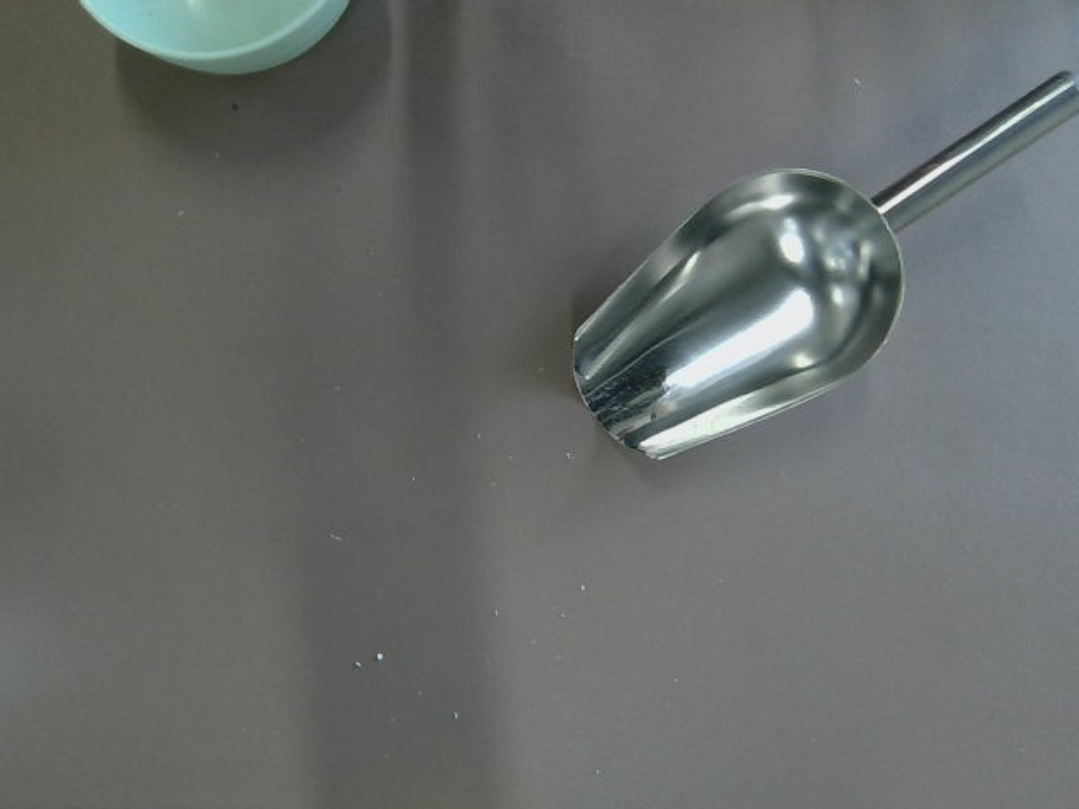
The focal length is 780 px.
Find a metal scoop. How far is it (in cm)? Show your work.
Position in the image: (769, 295)
Edge pixels: (770, 172), (895, 317)
Span in pixels = √((895 - 770)² + (317 - 172)²) = 191 px
Physical span ≈ 8.1 cm
Distance from the camera = focal length · physical span / span in pixels = 780 · 8.1 / 191 = 33.1 cm
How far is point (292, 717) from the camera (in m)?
0.372
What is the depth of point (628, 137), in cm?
37.2
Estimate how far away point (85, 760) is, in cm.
37.4
